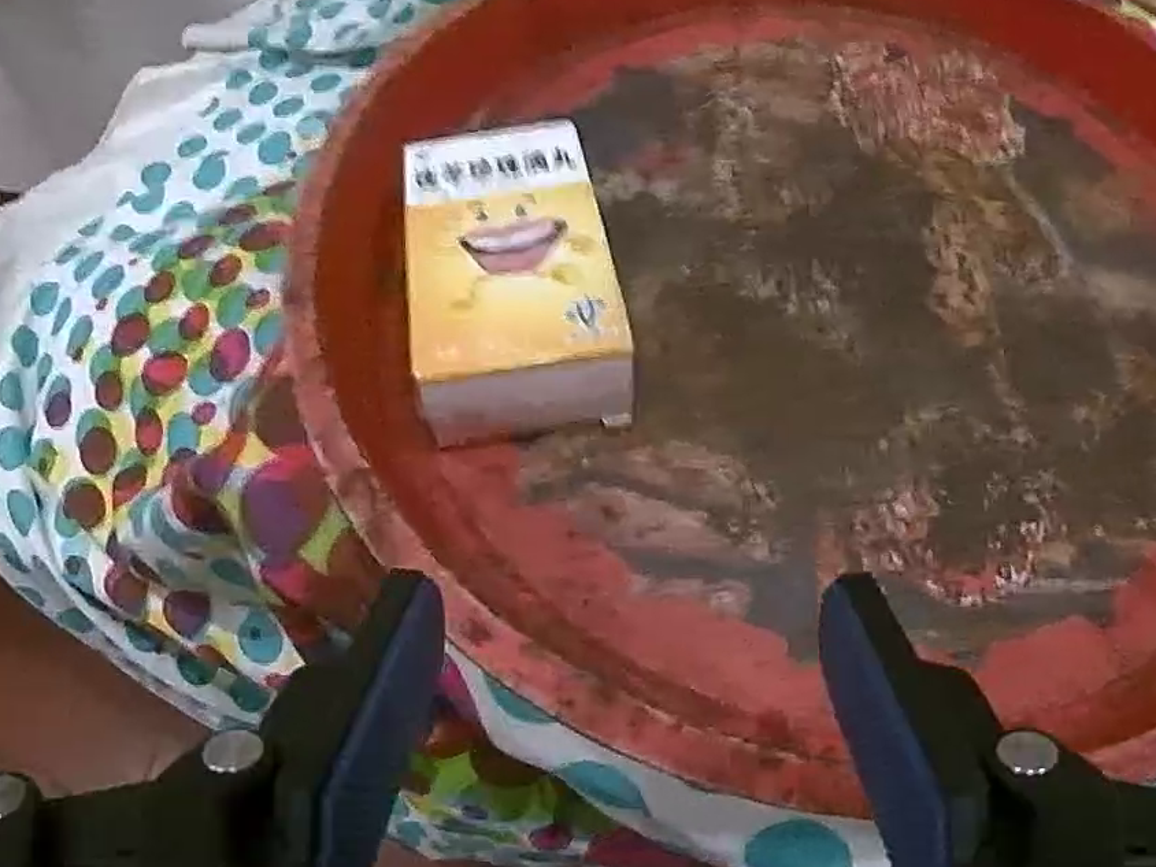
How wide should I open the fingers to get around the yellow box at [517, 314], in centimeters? 5.0 cm.
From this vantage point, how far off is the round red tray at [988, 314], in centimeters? 23.0 cm.
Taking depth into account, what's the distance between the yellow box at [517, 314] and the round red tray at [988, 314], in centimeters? 13.6 cm.
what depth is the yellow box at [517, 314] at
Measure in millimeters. 194 mm.
